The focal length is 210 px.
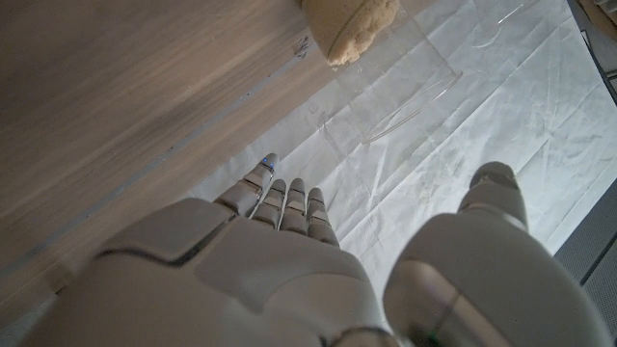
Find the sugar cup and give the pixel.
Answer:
[371,58]

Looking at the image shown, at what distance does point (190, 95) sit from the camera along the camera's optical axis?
0.603 feet

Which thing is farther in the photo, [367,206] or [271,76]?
[367,206]

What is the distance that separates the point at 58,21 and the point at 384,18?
17.9cm

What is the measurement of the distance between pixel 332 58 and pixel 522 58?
0.871 m

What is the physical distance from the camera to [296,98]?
0.458m

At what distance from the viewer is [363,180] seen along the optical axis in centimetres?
57.6

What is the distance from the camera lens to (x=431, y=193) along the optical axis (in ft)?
2.020

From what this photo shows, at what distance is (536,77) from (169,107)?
1.024 metres

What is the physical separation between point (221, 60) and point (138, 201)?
271mm

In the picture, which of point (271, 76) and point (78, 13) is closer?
point (78, 13)

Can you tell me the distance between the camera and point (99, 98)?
12.4 cm

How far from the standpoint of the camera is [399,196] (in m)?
0.596

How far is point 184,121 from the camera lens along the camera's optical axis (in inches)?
8.52

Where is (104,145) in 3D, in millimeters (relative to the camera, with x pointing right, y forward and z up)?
(-156, 161, 25)

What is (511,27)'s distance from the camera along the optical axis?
68.1 cm

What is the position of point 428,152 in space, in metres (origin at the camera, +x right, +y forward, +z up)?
(0.333, 0.614, 0.075)

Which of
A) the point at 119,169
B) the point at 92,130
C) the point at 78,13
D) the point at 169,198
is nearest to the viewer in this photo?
the point at 78,13
